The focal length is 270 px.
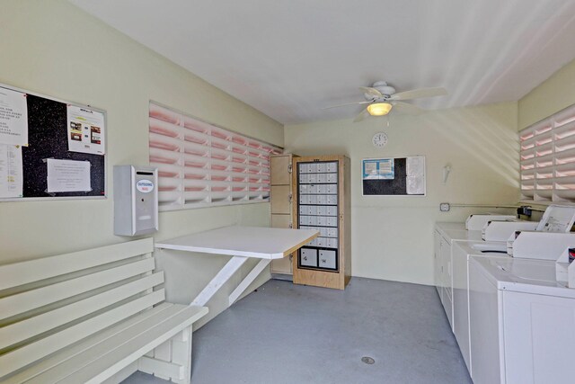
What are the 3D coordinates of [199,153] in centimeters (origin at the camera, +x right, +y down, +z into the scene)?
(-92, -40, 283)

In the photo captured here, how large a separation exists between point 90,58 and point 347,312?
10.6 ft

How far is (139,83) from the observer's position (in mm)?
2172

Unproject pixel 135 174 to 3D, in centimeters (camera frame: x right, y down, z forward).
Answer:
(-106, -12, 190)

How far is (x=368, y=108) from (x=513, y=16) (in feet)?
4.21

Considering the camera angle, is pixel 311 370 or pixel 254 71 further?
pixel 254 71

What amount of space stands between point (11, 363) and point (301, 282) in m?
3.15

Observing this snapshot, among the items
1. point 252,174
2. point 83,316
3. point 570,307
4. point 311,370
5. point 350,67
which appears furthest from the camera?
point 252,174

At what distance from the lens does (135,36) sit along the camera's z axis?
2.07 meters

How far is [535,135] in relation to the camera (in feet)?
10.3

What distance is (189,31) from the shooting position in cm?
199

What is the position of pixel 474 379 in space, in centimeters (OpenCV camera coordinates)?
(124, 124, 181)

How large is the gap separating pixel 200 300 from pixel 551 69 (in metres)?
3.84

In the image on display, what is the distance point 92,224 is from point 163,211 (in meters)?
0.63

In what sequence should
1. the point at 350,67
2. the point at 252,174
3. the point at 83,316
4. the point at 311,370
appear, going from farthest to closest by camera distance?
the point at 252,174 > the point at 350,67 > the point at 311,370 > the point at 83,316

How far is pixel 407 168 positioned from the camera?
4020 millimetres

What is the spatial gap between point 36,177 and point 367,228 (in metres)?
3.85

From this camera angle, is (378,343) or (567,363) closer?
(567,363)

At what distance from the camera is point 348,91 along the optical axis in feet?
10.4

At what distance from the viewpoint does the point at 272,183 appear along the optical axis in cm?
423

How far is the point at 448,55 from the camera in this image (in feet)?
7.61

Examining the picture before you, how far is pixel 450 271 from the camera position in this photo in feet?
8.52

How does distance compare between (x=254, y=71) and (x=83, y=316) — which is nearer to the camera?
(x=83, y=316)
